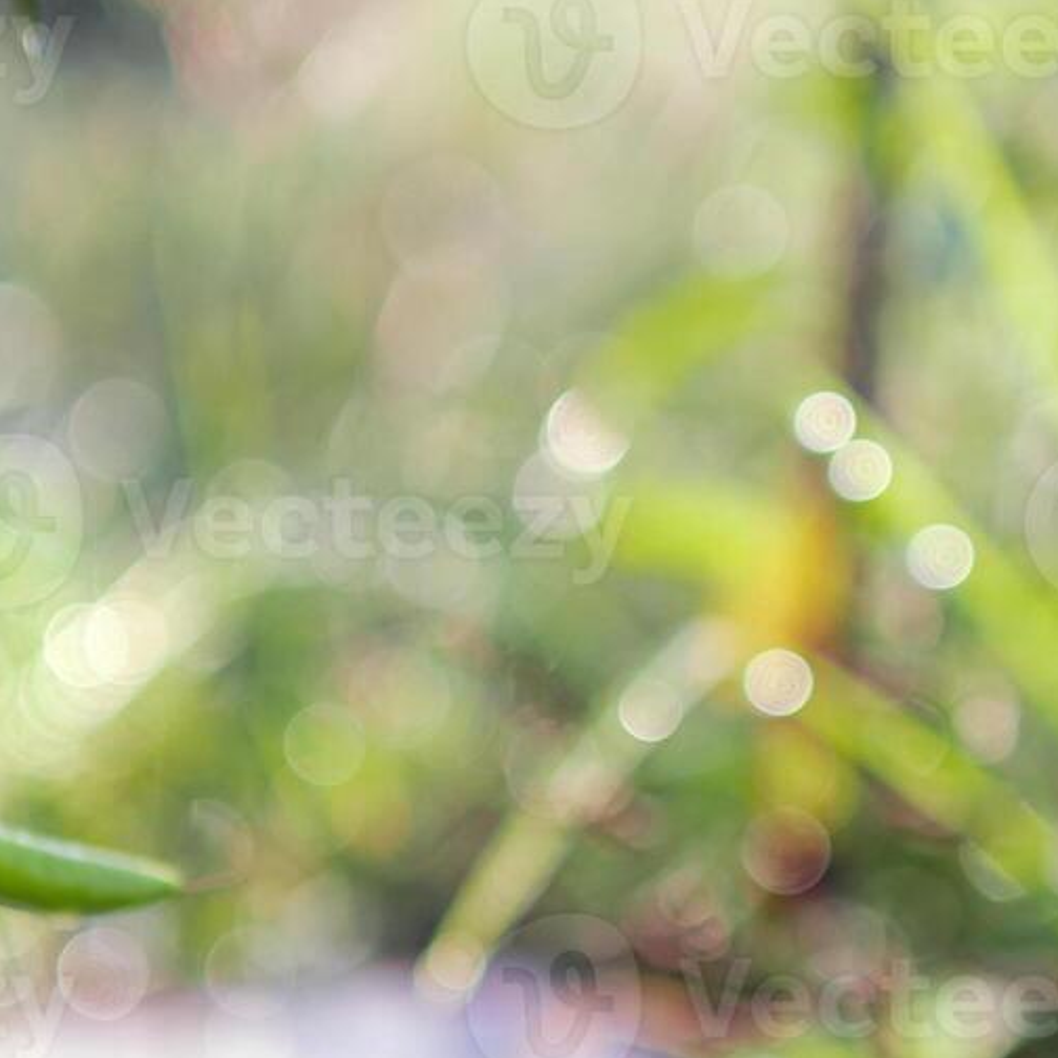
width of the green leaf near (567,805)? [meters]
0.013 m
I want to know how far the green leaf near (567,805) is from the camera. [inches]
24.9 in
